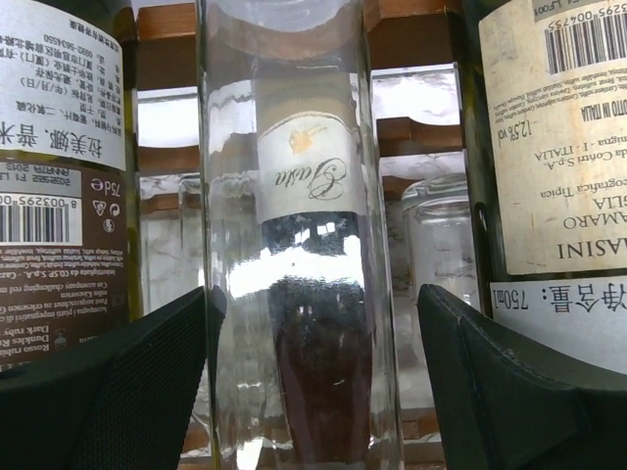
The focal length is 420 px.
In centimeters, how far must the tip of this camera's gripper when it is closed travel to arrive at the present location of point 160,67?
12.0

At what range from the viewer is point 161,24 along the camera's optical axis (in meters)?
0.171

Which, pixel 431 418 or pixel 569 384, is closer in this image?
pixel 569 384

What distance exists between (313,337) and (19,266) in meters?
0.080

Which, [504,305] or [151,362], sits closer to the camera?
[151,362]

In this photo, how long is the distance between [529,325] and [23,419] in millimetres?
112

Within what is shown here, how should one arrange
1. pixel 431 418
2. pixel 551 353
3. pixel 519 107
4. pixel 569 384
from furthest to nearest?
pixel 431 418, pixel 519 107, pixel 551 353, pixel 569 384

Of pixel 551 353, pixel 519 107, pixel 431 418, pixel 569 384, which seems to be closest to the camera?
pixel 569 384

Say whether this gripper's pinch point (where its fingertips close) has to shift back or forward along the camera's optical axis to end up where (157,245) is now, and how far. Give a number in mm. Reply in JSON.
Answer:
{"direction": "forward", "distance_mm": 276}

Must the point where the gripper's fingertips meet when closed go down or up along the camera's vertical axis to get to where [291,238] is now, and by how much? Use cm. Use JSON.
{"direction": "up", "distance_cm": 2.0}

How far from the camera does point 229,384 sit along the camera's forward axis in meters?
0.118

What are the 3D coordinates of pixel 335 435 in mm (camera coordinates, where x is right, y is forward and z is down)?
(6, 111, 53)

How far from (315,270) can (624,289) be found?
0.251 feet

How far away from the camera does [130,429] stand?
88 millimetres

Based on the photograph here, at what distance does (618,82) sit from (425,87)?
0.355m

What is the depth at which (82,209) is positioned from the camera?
0.128 meters

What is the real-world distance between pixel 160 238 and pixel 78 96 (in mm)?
309

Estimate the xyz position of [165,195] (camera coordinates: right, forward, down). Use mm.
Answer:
(-139, 406, -37)

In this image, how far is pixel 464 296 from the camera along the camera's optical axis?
0.380m

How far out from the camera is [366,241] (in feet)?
0.391

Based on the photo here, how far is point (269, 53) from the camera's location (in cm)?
12.8

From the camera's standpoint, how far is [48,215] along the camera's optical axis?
12.1cm

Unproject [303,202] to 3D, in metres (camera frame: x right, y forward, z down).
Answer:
(-0.003, 0.117, -0.009)

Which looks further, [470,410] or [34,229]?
[34,229]

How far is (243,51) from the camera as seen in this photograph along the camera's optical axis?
0.422 ft

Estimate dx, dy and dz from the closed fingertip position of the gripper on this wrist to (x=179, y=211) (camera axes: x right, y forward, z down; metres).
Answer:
(-0.129, 0.267, -0.044)

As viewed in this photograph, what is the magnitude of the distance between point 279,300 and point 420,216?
0.273 metres
